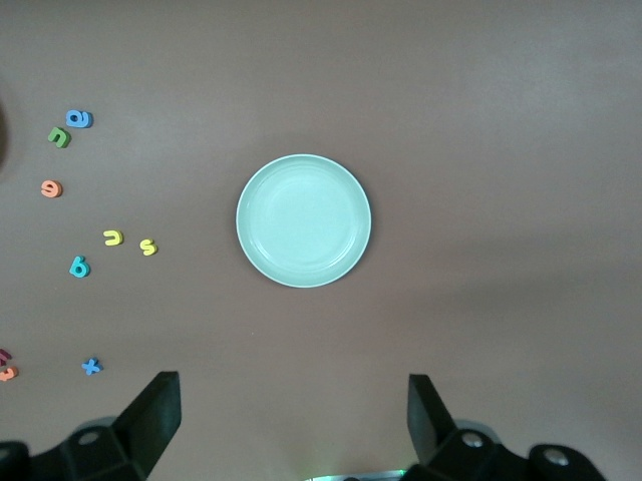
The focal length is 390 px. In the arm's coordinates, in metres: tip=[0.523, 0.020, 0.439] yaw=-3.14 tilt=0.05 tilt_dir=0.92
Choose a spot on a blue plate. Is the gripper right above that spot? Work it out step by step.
Blue plate: pixel (304, 219)
Going straight down, the gripper lands at: (322, 235)
Gap right in the image ≈ -0.028 m
Gap up in the image ≈ 0.025 m
Image right, in the arm's axes = (cos(yaw), sin(yaw)) = (cos(-3.14), sin(-3.14)) = (-1.000, -0.002)
Image up, in the arm's axes = (-sin(yaw), cos(yaw)) = (0.002, -1.000)
Move = gap right × image right + gap up × image up = -0.028 × (-1.000, -0.002) + 0.025 × (0.002, -1.000) = (0.028, -0.025) m
New position = tip + move = (0.523, 0.020) + (0.028, -0.025) = (0.551, -0.005) m
Length of the move = √(0.028² + (-0.025)²) = 0.038 m
Lined up (within 0.02 m)? 0.038 ≥ 0.02, so no
